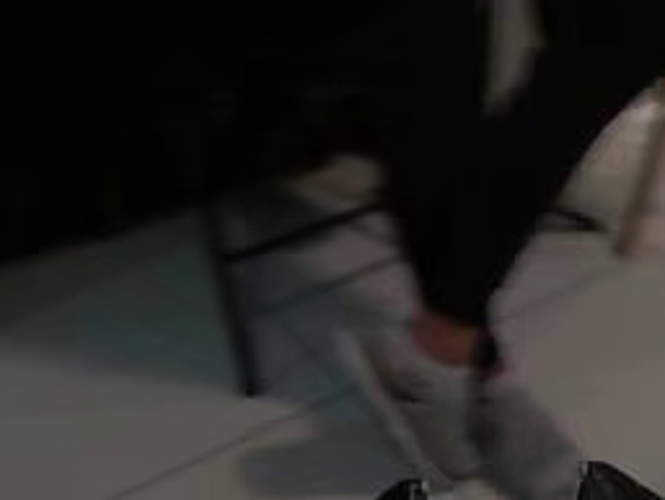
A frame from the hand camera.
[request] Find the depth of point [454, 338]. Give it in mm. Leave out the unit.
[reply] 1080
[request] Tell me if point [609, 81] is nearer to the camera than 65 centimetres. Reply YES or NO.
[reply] NO.
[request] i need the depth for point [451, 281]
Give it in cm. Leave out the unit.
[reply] 105.5
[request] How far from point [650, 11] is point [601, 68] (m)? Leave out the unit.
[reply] 0.064
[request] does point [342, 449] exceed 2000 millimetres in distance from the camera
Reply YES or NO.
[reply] NO.
